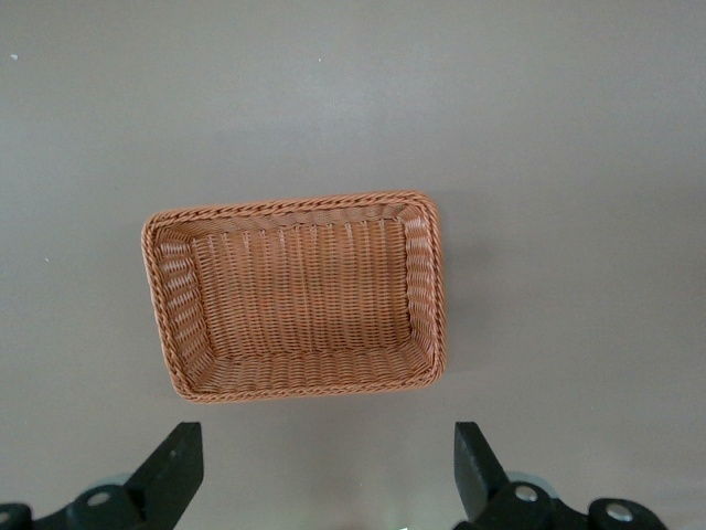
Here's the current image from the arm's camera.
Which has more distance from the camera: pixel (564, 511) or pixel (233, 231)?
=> pixel (233, 231)
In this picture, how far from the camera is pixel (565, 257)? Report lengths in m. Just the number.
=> 0.557
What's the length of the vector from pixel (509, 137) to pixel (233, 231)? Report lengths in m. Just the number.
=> 0.362
